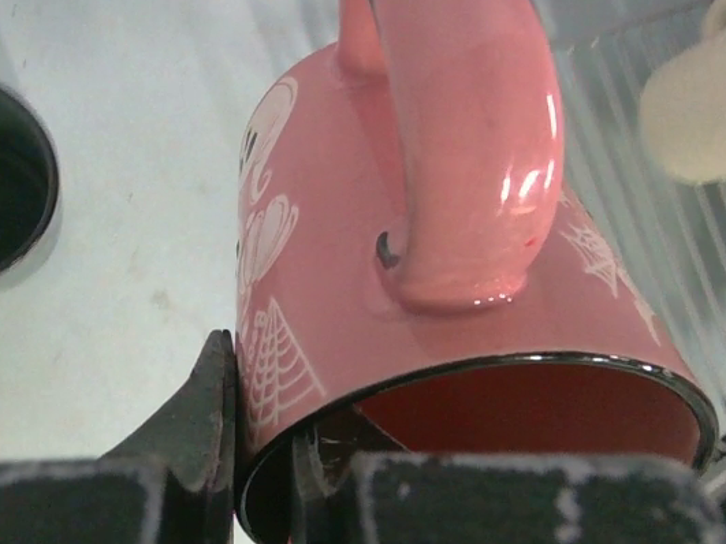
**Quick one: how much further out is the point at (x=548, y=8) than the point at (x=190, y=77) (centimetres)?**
12.8

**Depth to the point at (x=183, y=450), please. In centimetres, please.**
7.4

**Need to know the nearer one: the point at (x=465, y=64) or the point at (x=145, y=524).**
point at (x=145, y=524)

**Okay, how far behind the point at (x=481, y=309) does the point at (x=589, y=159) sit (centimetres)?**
39.1

